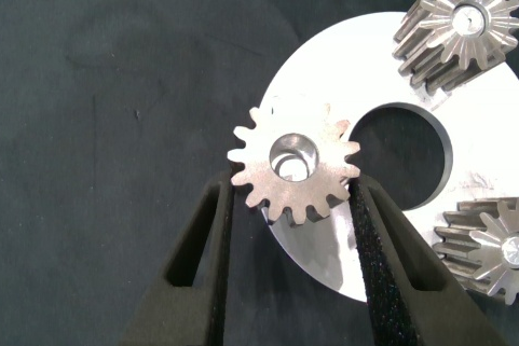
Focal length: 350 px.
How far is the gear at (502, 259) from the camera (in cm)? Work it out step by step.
True size ≈ 3.8 cm
Opposite edges: (502, 199), (502, 293)
Size in pixels = 293 − 199 = 94 px
Depth = focal length × true size / size in pixels = 350 × 3.8 / 94 = 14.1 cm
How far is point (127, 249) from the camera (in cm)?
16.4
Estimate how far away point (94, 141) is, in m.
0.17
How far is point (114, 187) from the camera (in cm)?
16.6
